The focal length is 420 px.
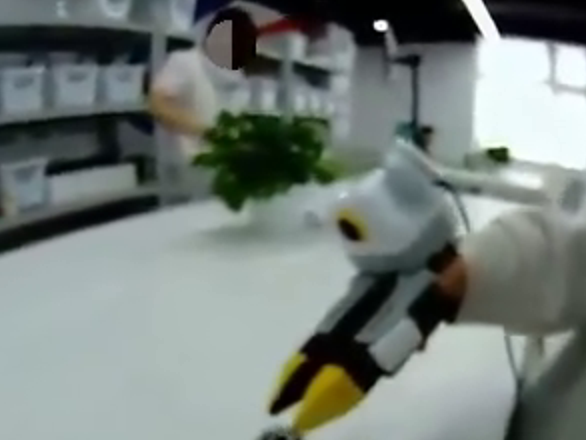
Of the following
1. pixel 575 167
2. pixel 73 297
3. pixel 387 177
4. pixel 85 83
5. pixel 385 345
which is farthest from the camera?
pixel 575 167

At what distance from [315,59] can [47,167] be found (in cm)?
273.8

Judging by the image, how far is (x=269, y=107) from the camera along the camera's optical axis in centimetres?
377.9

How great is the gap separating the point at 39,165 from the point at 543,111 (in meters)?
5.005

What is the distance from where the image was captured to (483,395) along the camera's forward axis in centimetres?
38.1

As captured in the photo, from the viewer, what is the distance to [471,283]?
11.22 inches

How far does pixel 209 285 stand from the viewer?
0.699 metres

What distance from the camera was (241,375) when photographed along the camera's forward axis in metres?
0.424

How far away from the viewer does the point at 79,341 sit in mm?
493

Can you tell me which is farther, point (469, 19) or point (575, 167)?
point (469, 19)

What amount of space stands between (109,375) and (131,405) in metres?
0.070

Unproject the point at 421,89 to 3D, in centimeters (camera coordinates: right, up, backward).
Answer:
(163.5, 174.2, -516.7)

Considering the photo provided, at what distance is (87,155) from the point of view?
2.787 m

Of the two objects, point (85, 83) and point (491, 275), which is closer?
point (491, 275)

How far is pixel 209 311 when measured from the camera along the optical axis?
0.594 m

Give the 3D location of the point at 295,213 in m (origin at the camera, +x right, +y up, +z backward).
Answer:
(0.005, 0.017, -1.024)

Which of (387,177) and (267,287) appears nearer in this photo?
(387,177)

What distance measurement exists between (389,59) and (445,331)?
2.013 m

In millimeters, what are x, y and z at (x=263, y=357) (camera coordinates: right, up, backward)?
(-33, -154, -462)

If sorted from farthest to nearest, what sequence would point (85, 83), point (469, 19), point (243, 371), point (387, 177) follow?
point (469, 19), point (85, 83), point (243, 371), point (387, 177)

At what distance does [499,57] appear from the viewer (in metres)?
4.570

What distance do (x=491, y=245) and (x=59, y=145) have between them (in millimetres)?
2931

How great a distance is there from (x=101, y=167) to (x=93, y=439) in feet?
9.435
